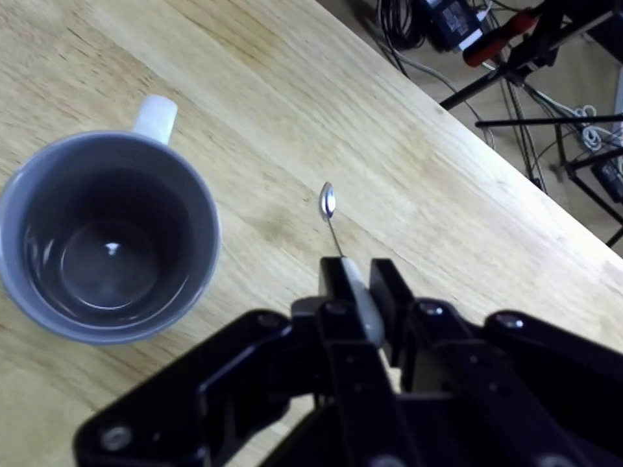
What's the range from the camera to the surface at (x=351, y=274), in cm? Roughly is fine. 16
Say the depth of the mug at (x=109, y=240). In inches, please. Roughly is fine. 12
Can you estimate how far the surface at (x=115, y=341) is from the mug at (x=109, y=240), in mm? 137
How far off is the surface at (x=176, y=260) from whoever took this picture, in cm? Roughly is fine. 26
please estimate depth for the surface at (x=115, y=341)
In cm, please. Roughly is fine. 17
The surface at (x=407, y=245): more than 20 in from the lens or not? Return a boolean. False
